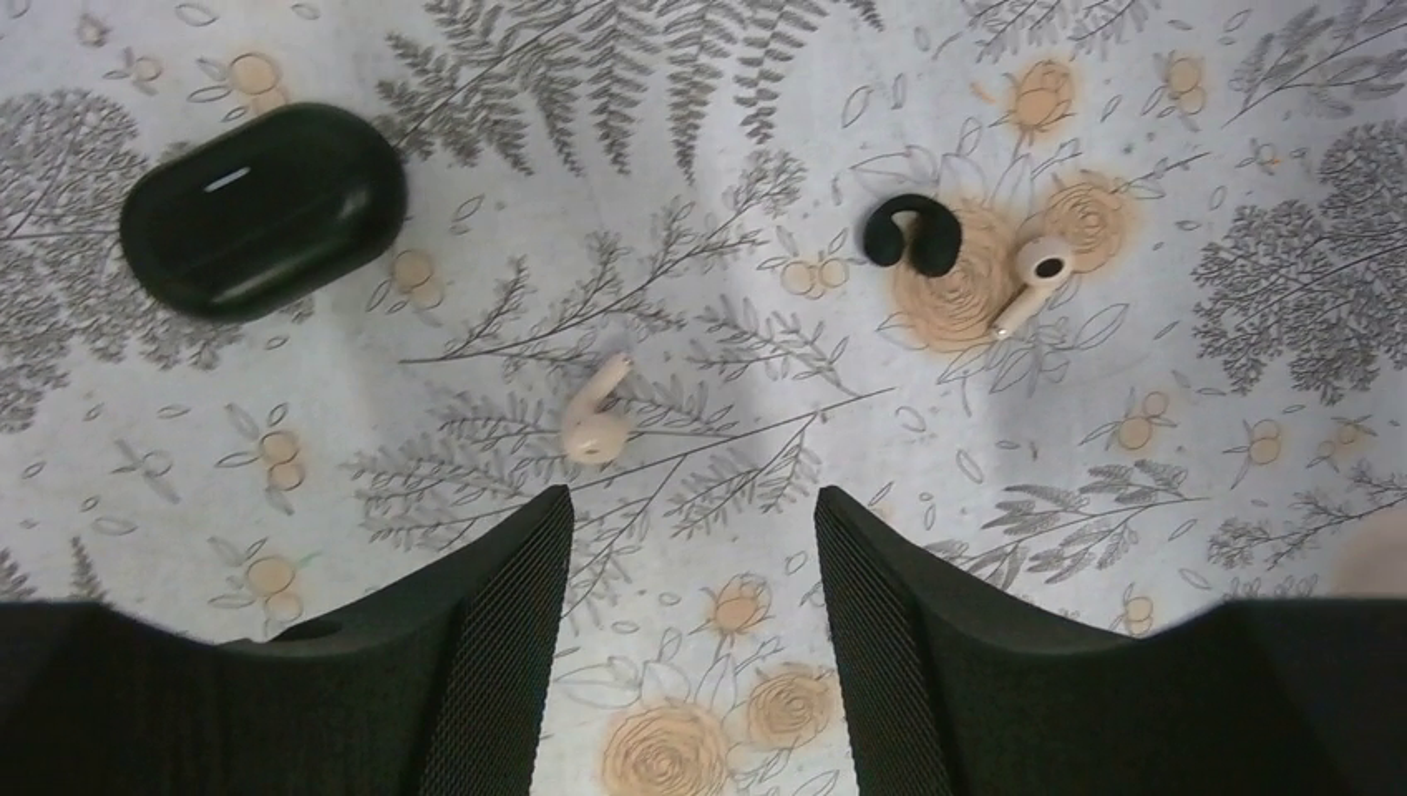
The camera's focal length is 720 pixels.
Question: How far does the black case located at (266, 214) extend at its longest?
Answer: about 65 millimeters

